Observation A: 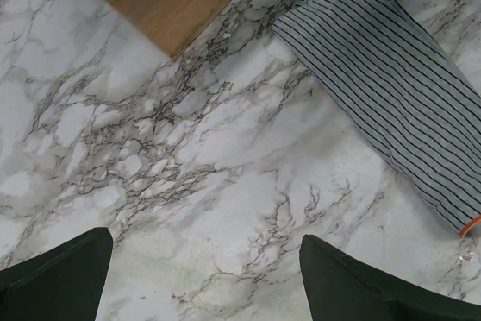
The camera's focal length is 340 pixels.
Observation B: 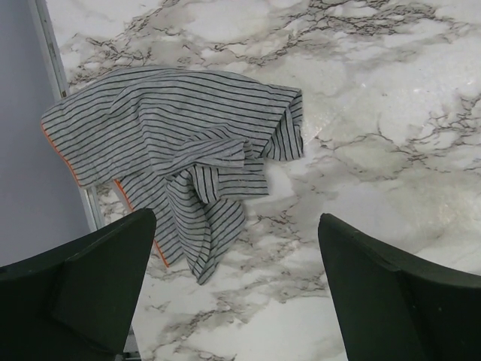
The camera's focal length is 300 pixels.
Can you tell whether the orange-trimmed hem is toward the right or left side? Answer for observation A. Right
